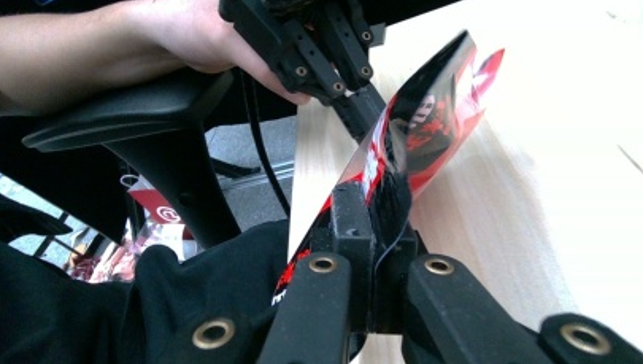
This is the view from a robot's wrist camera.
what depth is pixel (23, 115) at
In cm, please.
Around 34.4 centimetres
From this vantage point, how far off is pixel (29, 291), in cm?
Around 23.7 centimetres
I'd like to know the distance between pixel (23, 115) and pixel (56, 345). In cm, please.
Around 24.9 centimetres
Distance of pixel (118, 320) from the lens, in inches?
Around 10.6 inches
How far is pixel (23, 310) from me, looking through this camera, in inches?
Around 8.8 inches
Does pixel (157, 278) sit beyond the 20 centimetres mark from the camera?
Yes
